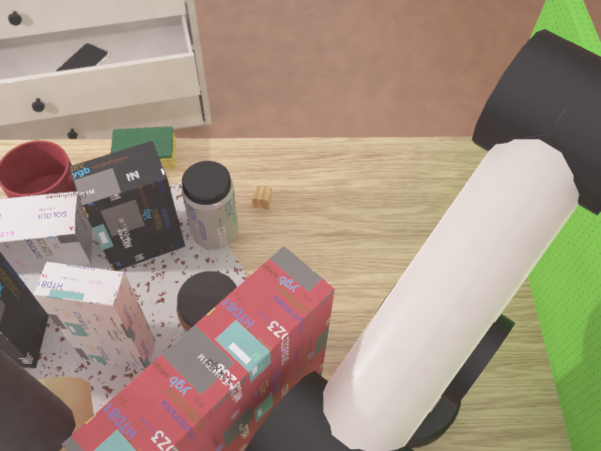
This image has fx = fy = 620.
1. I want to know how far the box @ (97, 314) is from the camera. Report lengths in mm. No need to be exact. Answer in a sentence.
That's 617 mm.
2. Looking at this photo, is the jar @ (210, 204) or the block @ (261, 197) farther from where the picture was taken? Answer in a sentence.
It would be the block.
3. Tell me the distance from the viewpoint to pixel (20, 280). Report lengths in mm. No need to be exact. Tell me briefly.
Roughly 693 mm.
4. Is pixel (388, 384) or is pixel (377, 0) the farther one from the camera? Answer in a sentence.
Pixel (377, 0) lies farther out.
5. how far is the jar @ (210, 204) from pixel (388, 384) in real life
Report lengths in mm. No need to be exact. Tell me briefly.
About 386 mm, straight-line.
